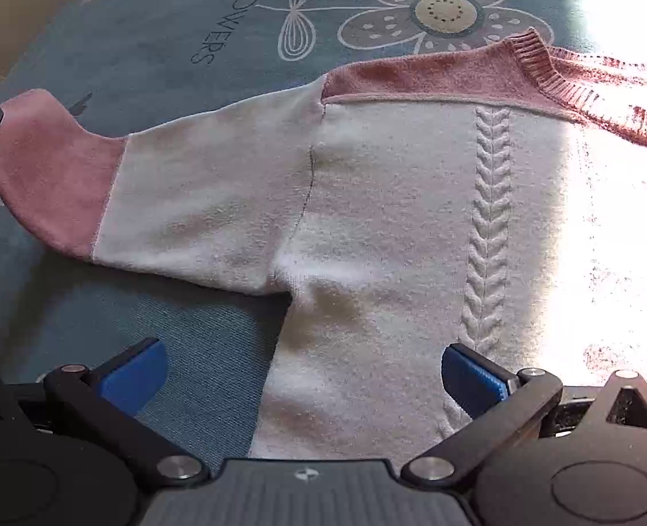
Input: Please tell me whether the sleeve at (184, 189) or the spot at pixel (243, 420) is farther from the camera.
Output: It would be the sleeve at (184, 189).
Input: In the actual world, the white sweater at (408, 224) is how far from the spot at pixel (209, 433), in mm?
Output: Estimated: 163 millimeters.
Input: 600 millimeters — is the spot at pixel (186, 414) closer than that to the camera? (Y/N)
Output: Y
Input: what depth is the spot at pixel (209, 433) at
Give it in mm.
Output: The spot at pixel (209, 433) sits about 225 millimeters away.
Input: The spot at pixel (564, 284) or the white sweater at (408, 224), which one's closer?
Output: The spot at pixel (564, 284) is closest.
